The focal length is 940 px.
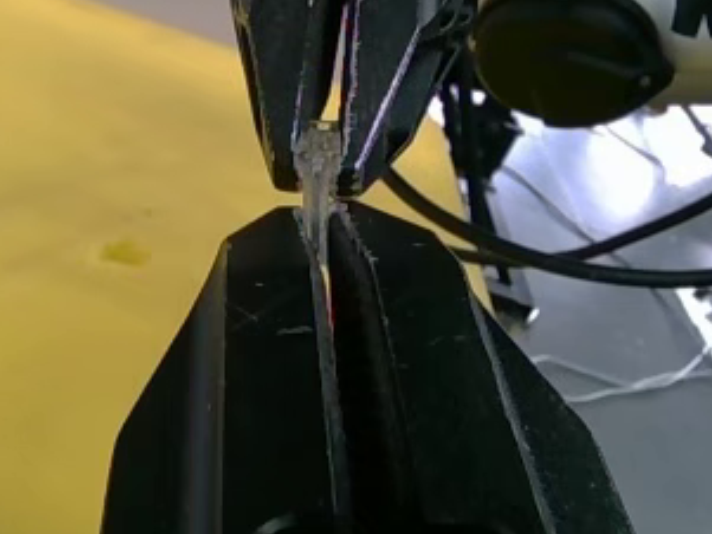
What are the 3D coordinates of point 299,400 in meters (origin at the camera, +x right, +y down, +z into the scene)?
(-0.004, 0.009, 0.065)

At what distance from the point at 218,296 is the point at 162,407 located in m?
0.01

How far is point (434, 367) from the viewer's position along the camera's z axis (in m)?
0.07

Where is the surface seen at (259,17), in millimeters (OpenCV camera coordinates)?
(-12, -31, 112)

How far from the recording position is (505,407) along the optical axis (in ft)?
0.22

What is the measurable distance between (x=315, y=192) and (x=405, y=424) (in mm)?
41

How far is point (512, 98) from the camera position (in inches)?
12.98

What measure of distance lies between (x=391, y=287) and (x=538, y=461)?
18 millimetres

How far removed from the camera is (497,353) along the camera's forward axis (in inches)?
2.90

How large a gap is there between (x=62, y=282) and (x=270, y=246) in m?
0.25

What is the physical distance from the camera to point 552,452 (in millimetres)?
67

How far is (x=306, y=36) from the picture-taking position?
0.11 metres

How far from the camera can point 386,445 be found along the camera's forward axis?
0.213 feet

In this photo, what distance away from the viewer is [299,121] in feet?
0.35

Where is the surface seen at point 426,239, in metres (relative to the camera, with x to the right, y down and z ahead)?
(0.006, -0.003, 0.086)

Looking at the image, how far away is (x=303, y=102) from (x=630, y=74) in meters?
0.23

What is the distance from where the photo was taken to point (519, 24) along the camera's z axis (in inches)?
12.01
